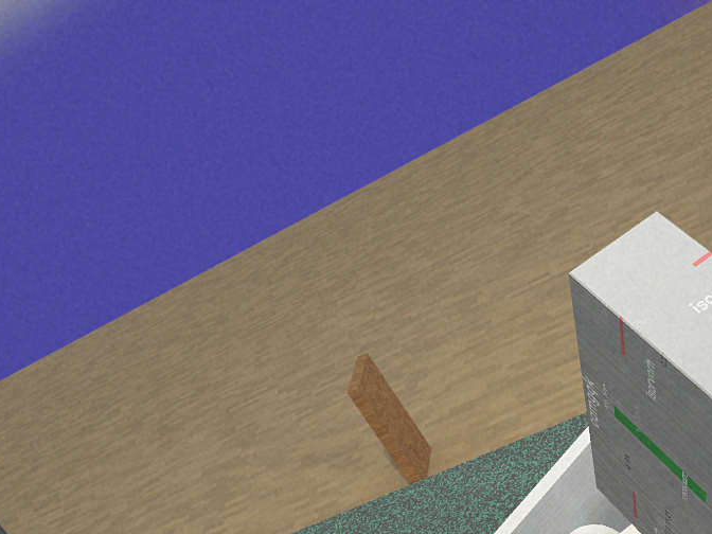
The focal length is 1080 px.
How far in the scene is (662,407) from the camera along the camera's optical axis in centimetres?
48.7

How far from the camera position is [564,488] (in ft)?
2.46

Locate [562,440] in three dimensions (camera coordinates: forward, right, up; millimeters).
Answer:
(1015, 193, -163)

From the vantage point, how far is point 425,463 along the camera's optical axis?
260.4cm

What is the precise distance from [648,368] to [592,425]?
0.12 meters

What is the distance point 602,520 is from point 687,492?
0.26 m

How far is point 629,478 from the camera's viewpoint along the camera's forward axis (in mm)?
586

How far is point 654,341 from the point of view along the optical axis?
0.46 meters

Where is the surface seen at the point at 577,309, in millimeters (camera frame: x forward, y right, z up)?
(507, 104, -20)

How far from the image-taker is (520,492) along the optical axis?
0.98 metres

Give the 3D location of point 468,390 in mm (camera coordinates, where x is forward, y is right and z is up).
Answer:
(2840, 296, -324)

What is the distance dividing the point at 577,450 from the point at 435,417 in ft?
6.78

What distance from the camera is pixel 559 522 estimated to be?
0.75m

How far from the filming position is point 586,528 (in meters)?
0.68

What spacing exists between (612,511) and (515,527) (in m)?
0.09

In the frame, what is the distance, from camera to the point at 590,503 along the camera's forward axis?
0.76 meters
